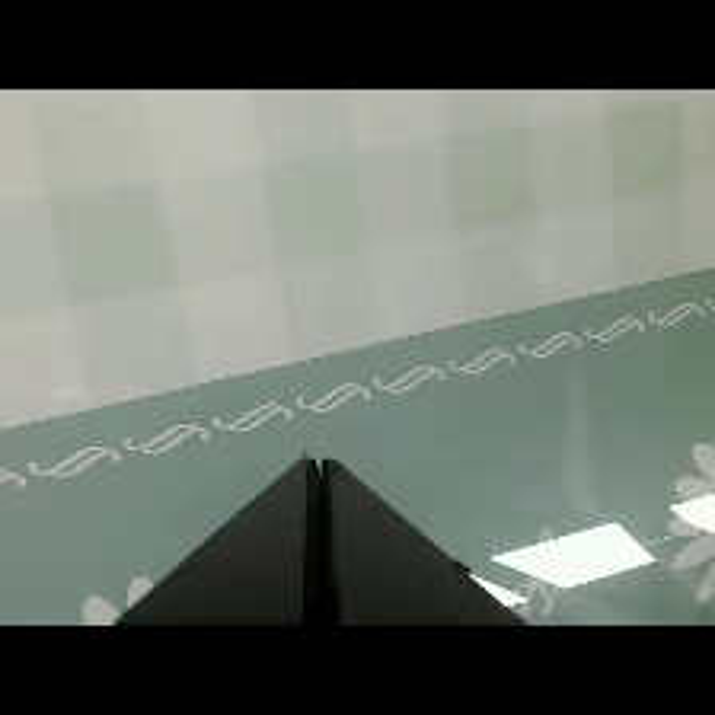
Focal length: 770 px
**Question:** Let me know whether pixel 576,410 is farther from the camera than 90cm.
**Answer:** No

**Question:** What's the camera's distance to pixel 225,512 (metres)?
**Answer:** 0.311

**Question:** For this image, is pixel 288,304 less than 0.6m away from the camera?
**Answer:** Yes

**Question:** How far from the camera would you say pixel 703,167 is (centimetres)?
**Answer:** 35.5

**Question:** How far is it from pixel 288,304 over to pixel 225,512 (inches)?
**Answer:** 3.5

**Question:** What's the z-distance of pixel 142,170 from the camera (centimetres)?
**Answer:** 27.9

